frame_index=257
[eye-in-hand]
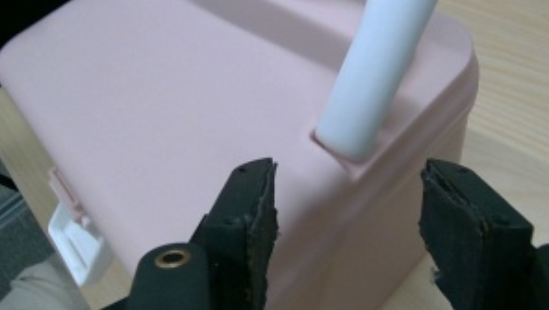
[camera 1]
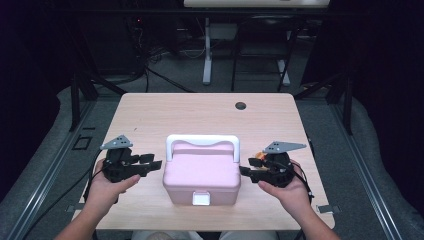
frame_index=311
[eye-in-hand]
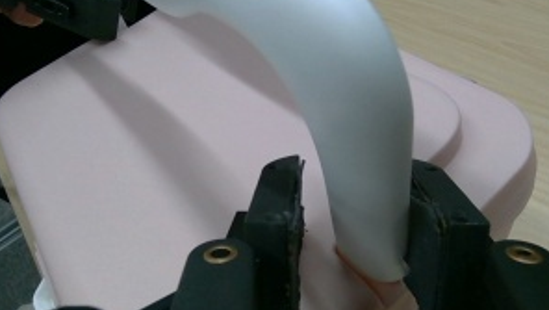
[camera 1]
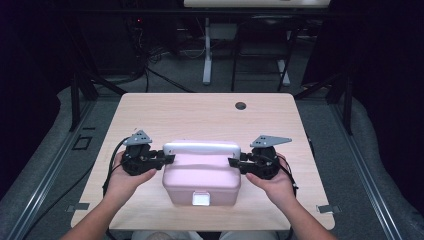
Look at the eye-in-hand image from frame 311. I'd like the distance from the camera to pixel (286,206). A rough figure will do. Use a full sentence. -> Measured from the camera, pixel (286,206) is 0.08 m away.
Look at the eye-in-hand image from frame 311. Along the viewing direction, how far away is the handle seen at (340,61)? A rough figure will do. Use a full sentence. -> Seen from the camera, the handle seen at (340,61) lies at a depth of 0.06 m.
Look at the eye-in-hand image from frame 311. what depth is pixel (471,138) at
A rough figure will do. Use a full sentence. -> Pixel (471,138) sits 0.12 m from the camera.
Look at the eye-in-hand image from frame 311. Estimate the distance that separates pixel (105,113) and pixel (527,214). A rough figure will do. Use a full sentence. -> The distance separating pixel (105,113) and pixel (527,214) is roughly 0.25 m.
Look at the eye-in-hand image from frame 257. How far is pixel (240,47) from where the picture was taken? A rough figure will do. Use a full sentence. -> The distance between the lens and pixel (240,47) is 0.18 m.
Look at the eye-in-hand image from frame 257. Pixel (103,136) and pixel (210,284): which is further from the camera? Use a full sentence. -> As for pixel (103,136) and pixel (210,284), the farther away is pixel (103,136).
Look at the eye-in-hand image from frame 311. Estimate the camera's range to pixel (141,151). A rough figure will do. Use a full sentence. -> From where the picture was taken, pixel (141,151) is about 0.16 m away.
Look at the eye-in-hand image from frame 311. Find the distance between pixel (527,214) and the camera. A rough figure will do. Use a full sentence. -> Pixel (527,214) appears at a camera distance of 0.25 m.
